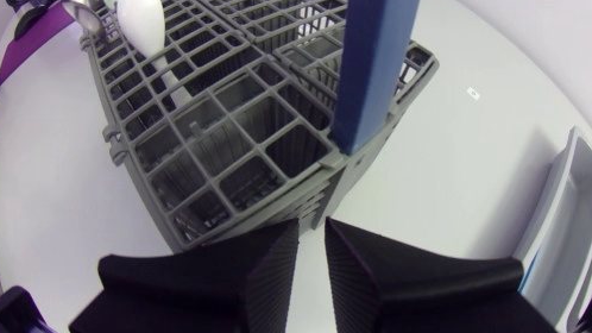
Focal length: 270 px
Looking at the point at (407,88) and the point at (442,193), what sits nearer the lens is the point at (407,88).
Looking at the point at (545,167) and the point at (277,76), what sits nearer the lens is the point at (277,76).
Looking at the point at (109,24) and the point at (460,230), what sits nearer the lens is the point at (109,24).
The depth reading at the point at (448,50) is 32 centimetres.
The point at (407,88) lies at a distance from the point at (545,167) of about 30 centimetres.
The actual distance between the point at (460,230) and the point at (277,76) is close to 20 centimetres.
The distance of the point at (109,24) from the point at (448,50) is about 40 centimetres.
